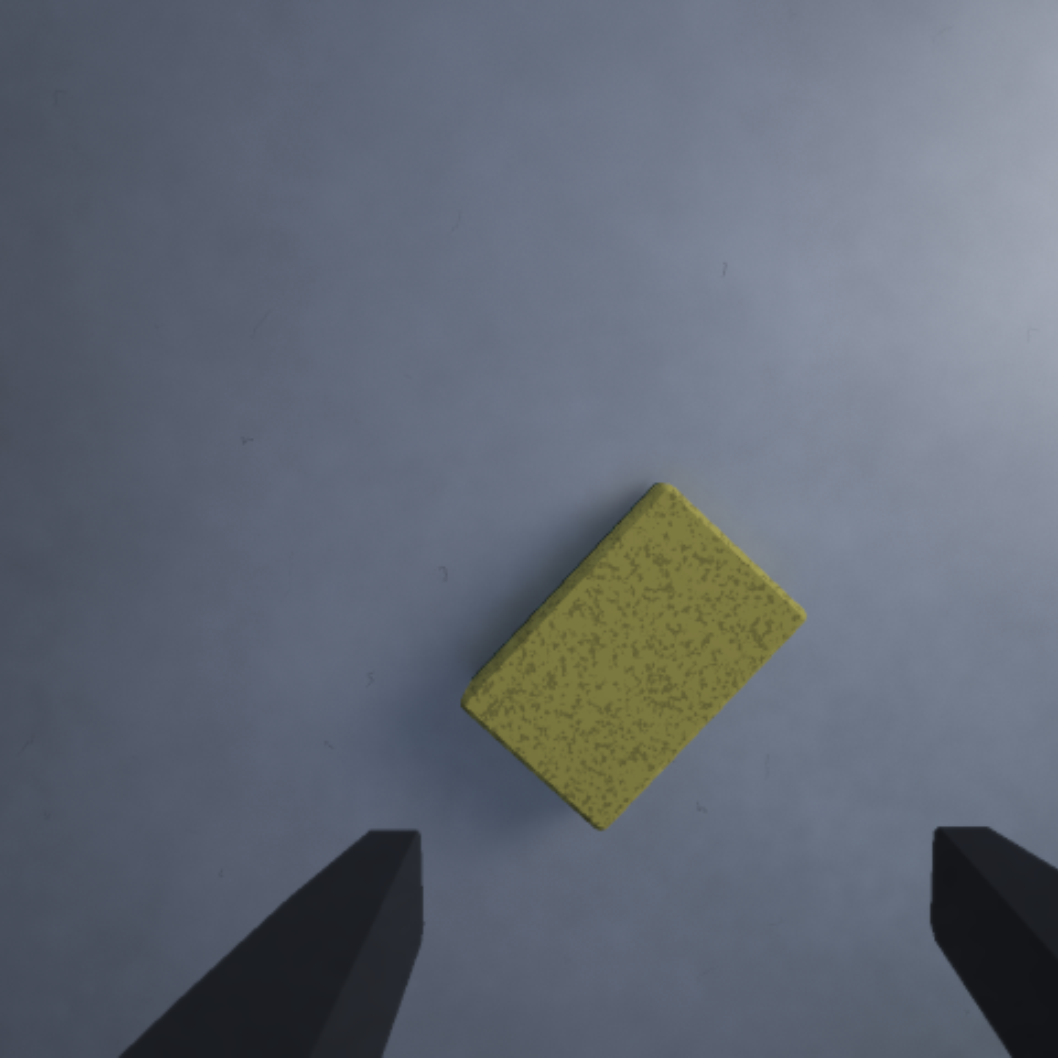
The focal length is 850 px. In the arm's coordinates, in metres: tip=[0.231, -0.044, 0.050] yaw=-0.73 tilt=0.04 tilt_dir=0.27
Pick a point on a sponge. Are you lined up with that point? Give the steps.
Sponge: pixel (631, 655)
Going straight down, the gripper lands at: (621, 647)
Gap right in the image: about 0.003 m
Gap up in the image: about -0.002 m
Image right, in the arm's axes = (cos(yaw), sin(yaw)) = (cos(-0.73), sin(-0.73)) = (0.745, -0.667)
Image up, in the arm's axes = (-sin(yaw), cos(yaw)) = (0.667, 0.745)
Move = gap right * image right + gap up * image up = 0.003 * (0.745, -0.667) + (-0.002) * (0.667, 0.745) = (0.001, -0.003) m
Goal = tip + move = (0.231, -0.044) + (0.001, -0.003) = (0.232, -0.047) m
Distance to move = sqrt(0.001^2 + (-0.003)^2) = 0.003 m
Lined up (within 0.02 m)? 0.003 < 0.02, so yes
